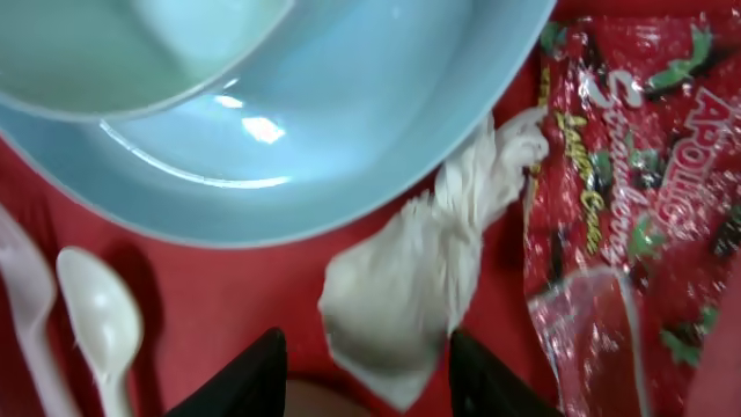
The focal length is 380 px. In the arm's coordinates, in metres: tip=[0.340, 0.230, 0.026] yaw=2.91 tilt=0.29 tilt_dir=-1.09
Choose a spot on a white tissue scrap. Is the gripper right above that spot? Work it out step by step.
White tissue scrap: pixel (402, 278)
Spot straight below the gripper: (371, 331)
Error right in the image ≈ 0.008 m
Error up in the image ≈ 0.015 m
Image right, in the arm's axes = (cos(yaw), sin(yaw)) = (cos(2.91), sin(2.91)) = (-0.973, 0.230)
Image up, in the arm's axes = (-sin(yaw), cos(yaw)) = (-0.230, -0.973)
Move = error right × image right + error up × image up = 0.008 × (-0.973, 0.230) + 0.015 × (-0.230, -0.973) = (-0.011, -0.013) m
Target = tip + move = (0.340, 0.230) + (-0.011, -0.013) = (0.329, 0.217) m
Length of the move = √((-0.011)² + (-0.013)²) = 0.017 m
Lined up (within 0.02 m)? 0.017 < 0.02, so yes
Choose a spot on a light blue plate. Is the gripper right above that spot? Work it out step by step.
Light blue plate: pixel (263, 163)
Spot straight below the gripper: (371, 331)
Error right in the image ≈ -0.041 m
Error up in the image ≈ 0.042 m
Image right, in the arm's axes = (cos(yaw), sin(yaw)) = (cos(2.91), sin(2.91)) = (-0.973, 0.230)
Image up, in the arm's axes = (-sin(yaw), cos(yaw)) = (-0.230, -0.973)
Move = error right × image right + error up × image up = -0.041 × (-0.973, 0.230) + 0.042 × (-0.230, -0.973) = (0.030, -0.050) m
Target = tip + move = (0.340, 0.230) + (0.030, -0.050) = (0.370, 0.180) m
Length of the move = √(0.030² + (-0.050)²) = 0.058 m
Lined up (within 0.02 m)? 0.058 ≥ 0.02, so no
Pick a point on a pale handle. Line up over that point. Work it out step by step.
Pale handle: pixel (54, 395)
Spot straight below the gripper: (371, 331)
Error right in the image ≈ -0.143 m
Error up in the image ≈ -0.060 m
Image right, in the arm's axes = (cos(yaw), sin(yaw)) = (cos(2.91), sin(2.91)) = (-0.973, 0.230)
Image up, in the arm's axes = (-sin(yaw), cos(yaw)) = (-0.230, -0.973)
Move = error right × image right + error up × image up = -0.143 × (-0.973, 0.230) + (-0.060) × (-0.230, -0.973) = (0.153, 0.025) m
Target = tip + move = (0.340, 0.230) + (0.153, 0.025) = (0.493, 0.255) m
Length of the move = √(0.153² + 0.025²) = 0.155 m
Lined up before the move (within 0.02 m)? 0.155 ≥ 0.02, so no
